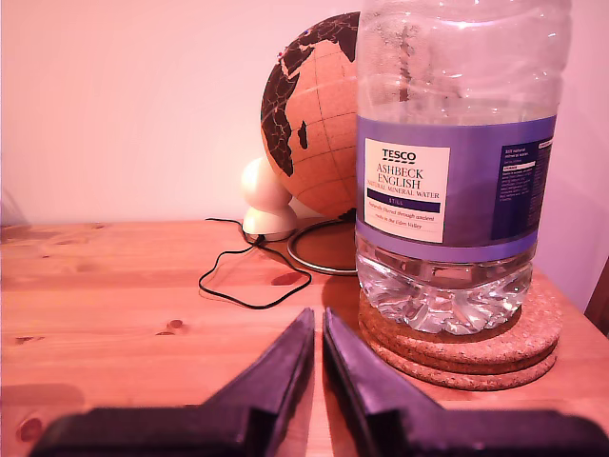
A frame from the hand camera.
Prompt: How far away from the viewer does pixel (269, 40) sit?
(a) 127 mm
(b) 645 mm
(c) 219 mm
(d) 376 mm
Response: b

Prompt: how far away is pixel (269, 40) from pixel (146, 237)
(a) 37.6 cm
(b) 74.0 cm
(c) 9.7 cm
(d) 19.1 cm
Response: a

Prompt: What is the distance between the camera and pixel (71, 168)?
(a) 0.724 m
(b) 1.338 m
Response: a

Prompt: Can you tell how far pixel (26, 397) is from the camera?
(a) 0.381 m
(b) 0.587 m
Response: a

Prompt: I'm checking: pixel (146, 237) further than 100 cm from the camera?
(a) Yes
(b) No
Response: b

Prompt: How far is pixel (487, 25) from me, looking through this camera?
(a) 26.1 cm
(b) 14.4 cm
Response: a

